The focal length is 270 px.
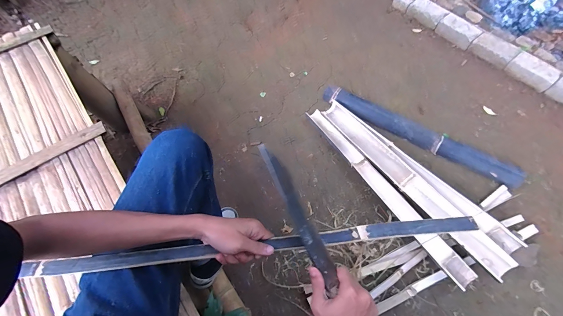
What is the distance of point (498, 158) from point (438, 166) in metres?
0.283

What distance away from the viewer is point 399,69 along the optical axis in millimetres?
1446

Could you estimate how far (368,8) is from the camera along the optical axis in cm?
172.6

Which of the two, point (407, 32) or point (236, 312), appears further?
point (407, 32)

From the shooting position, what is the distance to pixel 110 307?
16.56 inches

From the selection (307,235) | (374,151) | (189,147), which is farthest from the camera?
(374,151)

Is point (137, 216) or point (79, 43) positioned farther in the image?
point (79, 43)

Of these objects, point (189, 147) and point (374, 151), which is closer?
point (189, 147)

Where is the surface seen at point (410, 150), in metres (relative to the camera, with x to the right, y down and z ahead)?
(0.603, -0.037, 1.246)

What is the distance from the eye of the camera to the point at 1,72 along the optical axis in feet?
2.778

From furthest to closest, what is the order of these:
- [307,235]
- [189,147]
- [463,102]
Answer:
[463,102] > [189,147] > [307,235]

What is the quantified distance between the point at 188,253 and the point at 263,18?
167.0 cm

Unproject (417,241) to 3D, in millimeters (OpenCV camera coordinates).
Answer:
(491, 301, 962)

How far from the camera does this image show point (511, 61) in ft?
4.599

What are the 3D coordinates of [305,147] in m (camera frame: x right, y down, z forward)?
(0.111, -0.047, 1.254)

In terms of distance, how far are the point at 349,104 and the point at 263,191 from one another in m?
0.619

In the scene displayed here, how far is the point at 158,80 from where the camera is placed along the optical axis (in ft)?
4.731

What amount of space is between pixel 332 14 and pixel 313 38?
26.9cm

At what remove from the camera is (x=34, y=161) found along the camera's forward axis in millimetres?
694

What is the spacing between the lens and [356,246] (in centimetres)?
100.4

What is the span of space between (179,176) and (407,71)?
1.389 metres

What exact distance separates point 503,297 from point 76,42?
2350 mm

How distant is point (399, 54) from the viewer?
150.0 centimetres
